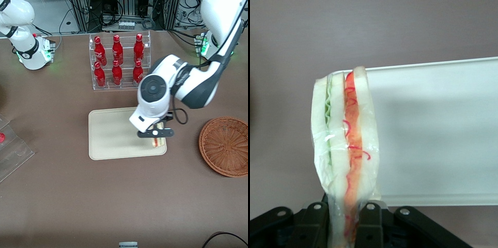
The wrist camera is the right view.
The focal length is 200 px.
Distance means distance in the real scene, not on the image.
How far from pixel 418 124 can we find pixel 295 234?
0.970ft

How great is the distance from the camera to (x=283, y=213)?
10.6 centimetres

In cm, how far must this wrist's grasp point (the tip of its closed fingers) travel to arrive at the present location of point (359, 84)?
8.9

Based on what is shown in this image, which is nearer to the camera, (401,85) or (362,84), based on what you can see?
(362,84)

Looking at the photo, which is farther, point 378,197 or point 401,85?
point 401,85

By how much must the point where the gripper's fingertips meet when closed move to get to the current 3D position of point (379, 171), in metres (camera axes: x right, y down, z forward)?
(0.032, 0.037, 0.223)

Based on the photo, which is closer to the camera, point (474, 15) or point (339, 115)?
point (339, 115)

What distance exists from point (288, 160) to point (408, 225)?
349mm

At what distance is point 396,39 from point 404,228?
0.943 feet

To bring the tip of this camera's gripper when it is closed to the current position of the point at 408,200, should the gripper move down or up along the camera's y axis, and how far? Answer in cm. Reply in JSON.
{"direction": "down", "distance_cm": 9.7}

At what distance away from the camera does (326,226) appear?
117 mm

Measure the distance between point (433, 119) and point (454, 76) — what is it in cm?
7.6

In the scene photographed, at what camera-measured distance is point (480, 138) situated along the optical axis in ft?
1.17

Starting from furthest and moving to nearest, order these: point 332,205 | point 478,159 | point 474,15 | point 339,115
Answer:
point 478,159 → point 474,15 → point 339,115 → point 332,205

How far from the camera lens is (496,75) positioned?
0.33 m

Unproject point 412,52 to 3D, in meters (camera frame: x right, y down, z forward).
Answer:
(0.060, -0.114, 0.323)

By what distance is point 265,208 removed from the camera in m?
0.43

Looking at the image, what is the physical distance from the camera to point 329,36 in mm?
323

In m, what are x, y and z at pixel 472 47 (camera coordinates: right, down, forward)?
(0.152, -0.118, 0.316)

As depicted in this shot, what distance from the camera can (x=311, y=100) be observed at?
354mm

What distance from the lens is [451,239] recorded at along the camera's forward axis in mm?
90

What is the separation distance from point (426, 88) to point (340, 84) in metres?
0.20

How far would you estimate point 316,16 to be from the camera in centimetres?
31.5

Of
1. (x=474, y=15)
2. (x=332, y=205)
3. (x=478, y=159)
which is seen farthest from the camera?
(x=478, y=159)

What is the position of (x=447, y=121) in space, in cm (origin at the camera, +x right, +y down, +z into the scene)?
(12.7, -0.5, 35.0)

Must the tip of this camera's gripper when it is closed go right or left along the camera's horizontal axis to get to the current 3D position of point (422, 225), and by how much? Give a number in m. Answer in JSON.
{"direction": "right", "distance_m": 0.045}

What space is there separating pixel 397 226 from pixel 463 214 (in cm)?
36.2
